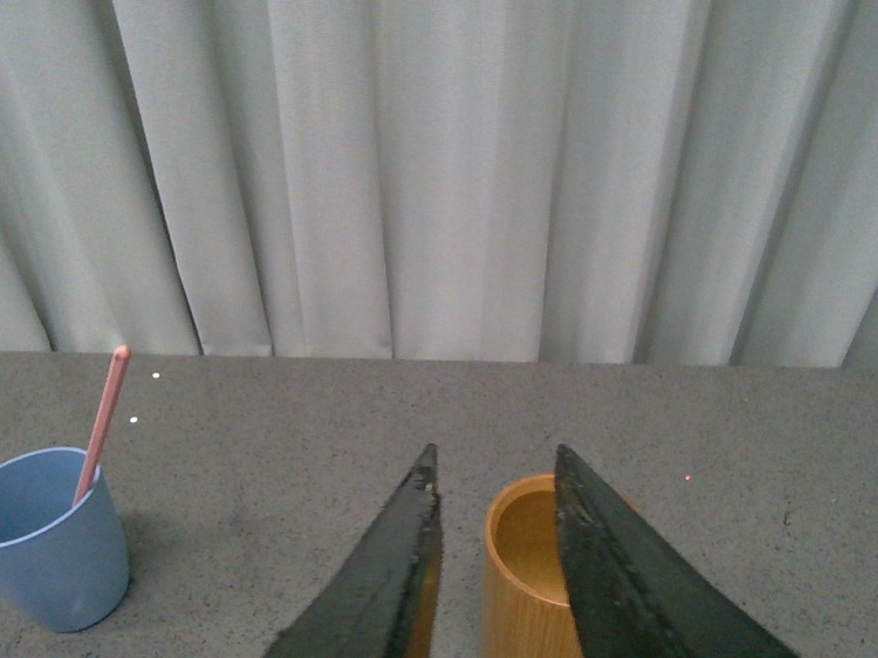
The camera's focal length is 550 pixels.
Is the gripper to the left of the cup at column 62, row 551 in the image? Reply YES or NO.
NO

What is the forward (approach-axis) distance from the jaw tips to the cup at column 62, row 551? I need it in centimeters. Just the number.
13.2

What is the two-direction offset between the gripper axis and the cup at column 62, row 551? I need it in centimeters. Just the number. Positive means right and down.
(-22.7, 19.5)

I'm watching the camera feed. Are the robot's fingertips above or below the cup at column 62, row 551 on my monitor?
above

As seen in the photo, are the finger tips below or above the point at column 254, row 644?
above

